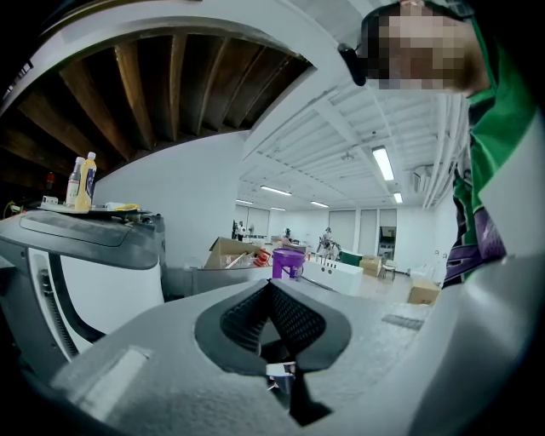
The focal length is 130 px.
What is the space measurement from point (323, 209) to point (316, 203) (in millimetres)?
510

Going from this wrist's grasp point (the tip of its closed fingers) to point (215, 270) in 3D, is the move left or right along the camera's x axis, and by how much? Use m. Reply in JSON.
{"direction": "left", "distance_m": 0.327}

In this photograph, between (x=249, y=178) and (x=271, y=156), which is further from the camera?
(x=249, y=178)

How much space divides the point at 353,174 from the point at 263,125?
242.3cm

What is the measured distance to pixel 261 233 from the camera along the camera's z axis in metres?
4.956

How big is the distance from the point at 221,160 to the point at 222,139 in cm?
30.5

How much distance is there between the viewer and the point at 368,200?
3.976 m

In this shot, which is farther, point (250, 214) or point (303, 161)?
point (250, 214)

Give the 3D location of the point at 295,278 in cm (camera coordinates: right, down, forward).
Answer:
(11.0, 28.9, 55.7)

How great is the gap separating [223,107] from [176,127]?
514 mm

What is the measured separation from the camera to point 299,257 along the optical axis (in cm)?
57.8

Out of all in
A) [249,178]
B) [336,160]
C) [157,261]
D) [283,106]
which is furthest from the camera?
[249,178]

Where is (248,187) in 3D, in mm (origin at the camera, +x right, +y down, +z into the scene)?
(-764, -928, 4145)

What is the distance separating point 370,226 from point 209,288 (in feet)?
17.794

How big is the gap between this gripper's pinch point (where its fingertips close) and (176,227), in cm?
153.5

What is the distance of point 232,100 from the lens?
3.156 ft

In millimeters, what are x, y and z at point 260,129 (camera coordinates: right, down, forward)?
(-148, -1144, 1501)

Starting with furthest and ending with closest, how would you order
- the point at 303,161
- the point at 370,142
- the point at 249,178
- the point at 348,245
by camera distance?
the point at 348,245 → the point at 249,178 → the point at 303,161 → the point at 370,142

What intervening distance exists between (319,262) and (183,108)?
12.371ft

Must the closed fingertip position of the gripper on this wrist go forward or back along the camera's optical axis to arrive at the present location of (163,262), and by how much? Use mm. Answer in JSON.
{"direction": "forward", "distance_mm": 830}

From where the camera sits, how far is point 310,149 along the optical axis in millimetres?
2215

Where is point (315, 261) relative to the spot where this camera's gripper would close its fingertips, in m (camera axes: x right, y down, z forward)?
(1.195, 1.183, 3.192)

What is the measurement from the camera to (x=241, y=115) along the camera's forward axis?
1304 millimetres

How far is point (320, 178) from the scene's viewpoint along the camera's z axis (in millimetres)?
3271

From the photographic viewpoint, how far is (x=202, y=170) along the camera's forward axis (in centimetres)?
139.0

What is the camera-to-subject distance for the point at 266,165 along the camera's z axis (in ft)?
9.566

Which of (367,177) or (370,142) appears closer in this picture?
(370,142)
